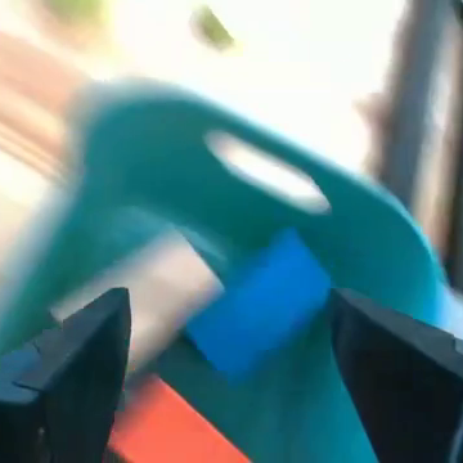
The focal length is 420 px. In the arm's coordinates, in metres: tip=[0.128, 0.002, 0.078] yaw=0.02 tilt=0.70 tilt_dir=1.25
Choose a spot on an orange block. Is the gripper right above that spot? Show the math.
Orange block: pixel (162, 432)
Where the gripper would land: (174, 324)
Offset right in the picture ≈ -0.004 m
Offset up in the picture ≈ -0.041 m
Picture right, in the arm's axes = (cos(yaw), sin(yaw)) = (cos(0.02), sin(0.02)) = (1.000, 0.020)
Picture up, in the arm's axes = (-sin(yaw), cos(yaw)) = (-0.020, 1.000)
Move = offset right · picture right + offset up · picture up = -0.004 · (1.000, 0.020) + (-0.041) · (-0.020, 1.000) = (-0.003, -0.041) m
Goal = tip + move = (0.128, 0.002) + (-0.003, -0.041) = (0.125, -0.039) m
Distance to move = √((-0.003)² + (-0.041)²) = 0.041 m
Lined up (within 0.02 m)? 0.041 ≥ 0.02, so no
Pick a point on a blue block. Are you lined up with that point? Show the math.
Blue block: pixel (277, 293)
Where the gripper would land: (174, 324)
Offset right in the picture ≈ 0.047 m
Offset up in the picture ≈ 0.014 m
Picture right, in the arm's axes = (cos(yaw), sin(yaw)) = (cos(0.02), sin(0.02)) = (1.000, 0.020)
Picture up, in the arm's axes = (-sin(yaw), cos(yaw)) = (-0.020, 1.000)
Move = offset right · picture right + offset up · picture up = 0.047 · (1.000, 0.020) + 0.014 · (-0.020, 1.000) = (0.047, 0.015) m
Goal = tip + move = (0.128, 0.002) + (0.047, 0.015) = (0.175, 0.017) m
Distance to move = √(0.047² + 0.015²) = 0.049 m
Lined up (within 0.02 m)? 0.049 ≥ 0.02, so no
